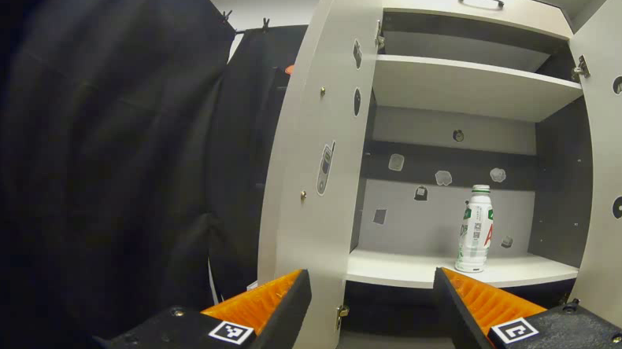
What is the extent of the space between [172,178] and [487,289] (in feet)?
2.873

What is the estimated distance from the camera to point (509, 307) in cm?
7.2

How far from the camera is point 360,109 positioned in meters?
0.343

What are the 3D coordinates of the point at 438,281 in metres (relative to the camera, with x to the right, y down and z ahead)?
(0.073, 0.079, 0.129)

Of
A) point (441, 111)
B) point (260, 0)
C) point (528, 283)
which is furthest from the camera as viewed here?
point (260, 0)

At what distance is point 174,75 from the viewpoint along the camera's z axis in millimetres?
704

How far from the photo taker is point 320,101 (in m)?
0.202

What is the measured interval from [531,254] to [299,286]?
0.702m

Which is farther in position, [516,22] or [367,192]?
[367,192]

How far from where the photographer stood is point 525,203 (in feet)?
1.689

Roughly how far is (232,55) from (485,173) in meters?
1.150

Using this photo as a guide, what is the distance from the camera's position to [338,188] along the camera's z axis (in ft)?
0.960

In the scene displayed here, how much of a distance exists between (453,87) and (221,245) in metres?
0.957

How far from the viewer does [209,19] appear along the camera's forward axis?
800mm

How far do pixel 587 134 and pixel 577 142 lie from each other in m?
0.046

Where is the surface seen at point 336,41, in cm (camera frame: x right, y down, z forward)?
(1.8, -14.3, 20.8)

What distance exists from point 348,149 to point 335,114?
0.257 feet

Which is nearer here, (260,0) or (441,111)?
(441,111)

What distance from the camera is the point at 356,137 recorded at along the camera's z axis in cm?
34.0

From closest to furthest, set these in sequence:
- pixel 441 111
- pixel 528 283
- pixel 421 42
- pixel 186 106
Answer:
pixel 528 283 → pixel 421 42 → pixel 441 111 → pixel 186 106

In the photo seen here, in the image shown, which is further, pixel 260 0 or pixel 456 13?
pixel 260 0

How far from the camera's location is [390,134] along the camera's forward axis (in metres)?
0.664

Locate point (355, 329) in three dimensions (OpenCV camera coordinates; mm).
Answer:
(72, 409, 473)
